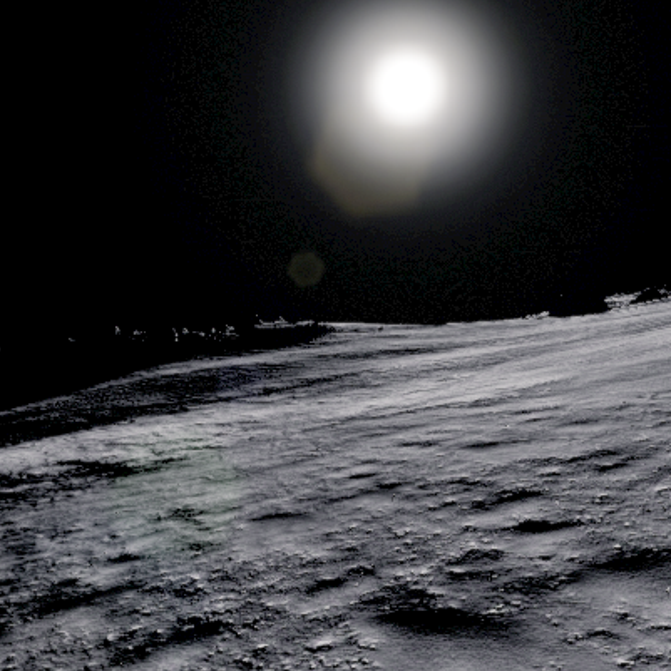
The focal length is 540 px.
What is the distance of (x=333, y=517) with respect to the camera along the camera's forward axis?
7.64m

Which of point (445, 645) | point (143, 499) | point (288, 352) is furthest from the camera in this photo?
point (288, 352)

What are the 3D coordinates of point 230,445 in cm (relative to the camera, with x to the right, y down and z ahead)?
(-366, 379, 1796)

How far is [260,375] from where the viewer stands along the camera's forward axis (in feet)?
149

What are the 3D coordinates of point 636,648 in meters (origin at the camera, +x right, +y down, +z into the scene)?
(1.91, 2.03, 3.77)

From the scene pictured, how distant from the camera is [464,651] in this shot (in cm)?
406

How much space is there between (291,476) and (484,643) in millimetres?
7065

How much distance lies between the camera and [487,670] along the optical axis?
3.82 meters

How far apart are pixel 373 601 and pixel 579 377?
13.6 metres

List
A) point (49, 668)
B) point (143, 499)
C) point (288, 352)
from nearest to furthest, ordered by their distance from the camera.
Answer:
point (49, 668)
point (143, 499)
point (288, 352)

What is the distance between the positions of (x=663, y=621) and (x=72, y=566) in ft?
25.4

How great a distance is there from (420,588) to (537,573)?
1.02 m

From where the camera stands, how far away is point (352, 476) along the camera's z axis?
9788 mm

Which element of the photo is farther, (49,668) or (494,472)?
(494,472)

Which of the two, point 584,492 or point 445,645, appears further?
point 584,492

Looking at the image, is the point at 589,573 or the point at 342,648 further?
the point at 589,573

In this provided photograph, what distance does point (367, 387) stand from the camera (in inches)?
1162

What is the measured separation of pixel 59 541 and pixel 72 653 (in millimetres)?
5272

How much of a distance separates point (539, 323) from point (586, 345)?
53.1m

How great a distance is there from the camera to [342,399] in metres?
26.7

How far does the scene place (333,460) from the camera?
37.8ft

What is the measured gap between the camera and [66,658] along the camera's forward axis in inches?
207

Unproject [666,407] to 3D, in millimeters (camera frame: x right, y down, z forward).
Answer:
(5696, 1270, 10111)
